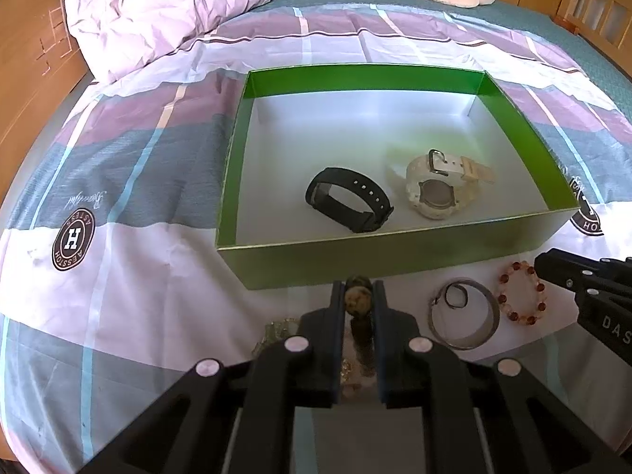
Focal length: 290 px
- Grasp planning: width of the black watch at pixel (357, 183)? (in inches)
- ~2.6 inches
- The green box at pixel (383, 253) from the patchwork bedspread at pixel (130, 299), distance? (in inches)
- ~8.8 inches
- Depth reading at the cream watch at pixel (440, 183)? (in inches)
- ~10.3 inches
